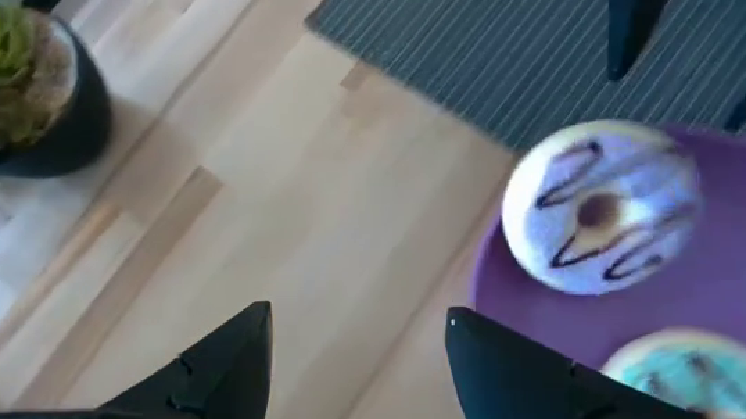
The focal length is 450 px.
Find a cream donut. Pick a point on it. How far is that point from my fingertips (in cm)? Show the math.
Where the fingertips would meet: at (365, 324), depth ≈ 11.0 cm
Cream donut: at (602, 204), depth ≈ 21.3 cm
Ahead = object depth - fingertip depth = 21.3 - 11.0 = 10.3 cm
Right of the fingertips ≈ 12.3 cm
Down from the fingertips ≈ -3.9 cm
Distance = √(ahead² + right² + down²) = √(10.3² + 12.3² + (-3.9)²) = 16.5 cm
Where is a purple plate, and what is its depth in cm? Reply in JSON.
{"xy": [703, 294], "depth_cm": 23.7}
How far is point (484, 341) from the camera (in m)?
0.087
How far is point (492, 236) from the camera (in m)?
0.239
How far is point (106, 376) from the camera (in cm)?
26.7
